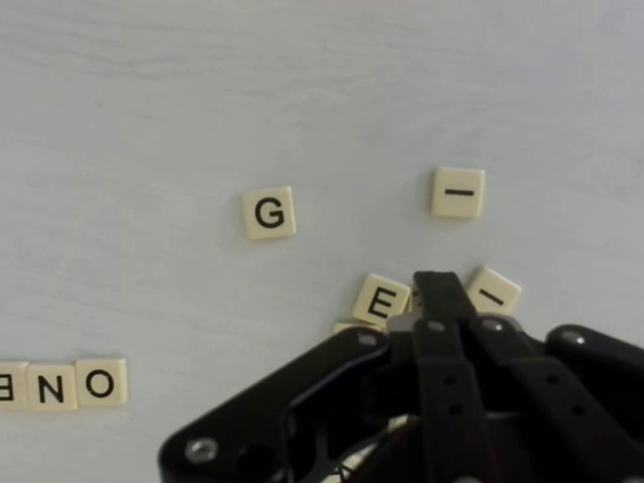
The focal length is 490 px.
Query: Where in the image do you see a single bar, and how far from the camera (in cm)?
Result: (459, 192), 18.5 cm
